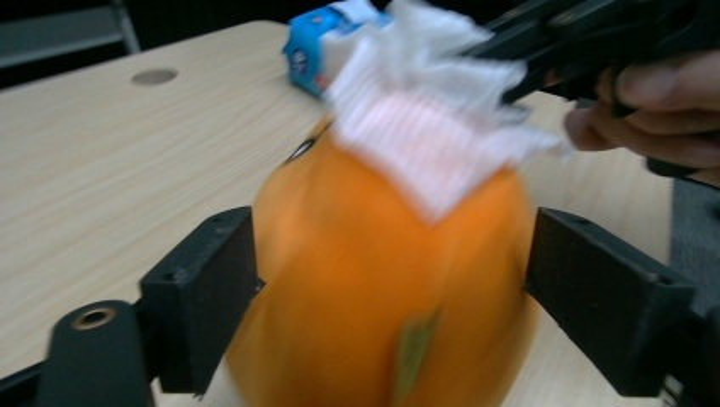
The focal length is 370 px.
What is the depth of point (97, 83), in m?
0.405
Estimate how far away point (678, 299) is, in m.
0.062
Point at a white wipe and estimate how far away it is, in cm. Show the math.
Position in the image: (423, 122)
Edges: (386, 27), (476, 186)
Size in the image = sqrt((476 - 386)^2 + (186 - 27)^2) = 183 px
Physical size: about 5.9 cm
Depth = focal length * physical size / size in the image = 370 * 5.9 / 183 = 11.9 cm
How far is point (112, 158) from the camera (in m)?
0.299
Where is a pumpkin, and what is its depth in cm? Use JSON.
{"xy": [388, 323], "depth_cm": 9.9}
